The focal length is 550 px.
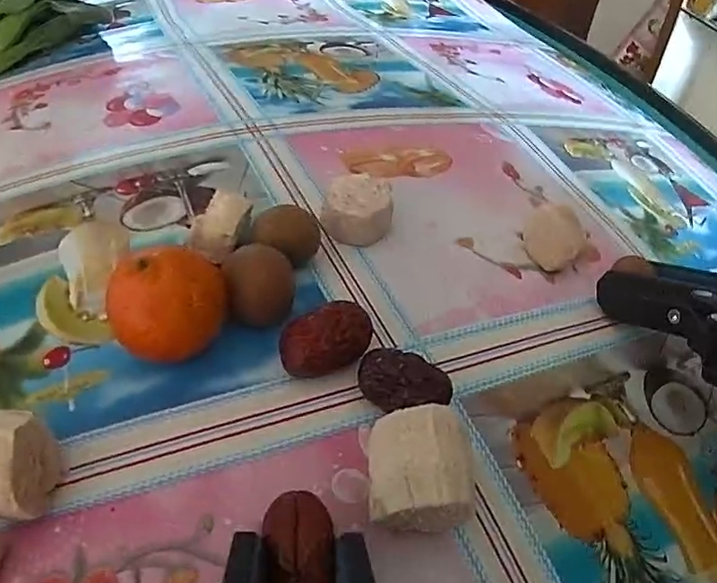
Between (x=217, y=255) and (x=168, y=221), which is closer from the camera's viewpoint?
(x=217, y=255)

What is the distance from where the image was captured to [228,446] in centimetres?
13.6

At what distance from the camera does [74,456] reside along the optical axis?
12.6 centimetres

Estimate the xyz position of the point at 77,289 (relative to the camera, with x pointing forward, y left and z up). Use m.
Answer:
(0.168, 0.093, 0.004)

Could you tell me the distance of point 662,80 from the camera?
1.177 metres

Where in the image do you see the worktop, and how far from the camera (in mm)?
[479,291], 194 mm

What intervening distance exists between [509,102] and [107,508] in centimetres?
31.7

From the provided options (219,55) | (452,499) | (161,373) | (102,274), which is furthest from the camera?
(219,55)

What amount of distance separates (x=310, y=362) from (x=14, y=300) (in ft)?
0.344

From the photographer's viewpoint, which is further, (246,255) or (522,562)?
(246,255)

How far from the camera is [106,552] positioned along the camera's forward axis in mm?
109

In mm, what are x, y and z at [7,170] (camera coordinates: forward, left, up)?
(215, 157, 65)

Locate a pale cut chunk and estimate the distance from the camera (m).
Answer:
(417,467), 0.116 m

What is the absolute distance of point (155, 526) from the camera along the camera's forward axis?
116 millimetres

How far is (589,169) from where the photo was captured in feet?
0.940

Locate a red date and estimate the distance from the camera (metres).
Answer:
(295,567), 0.102 metres

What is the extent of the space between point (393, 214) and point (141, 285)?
112mm

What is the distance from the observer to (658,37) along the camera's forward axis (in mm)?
1103

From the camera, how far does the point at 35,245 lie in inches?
7.10

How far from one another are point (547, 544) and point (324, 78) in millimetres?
271
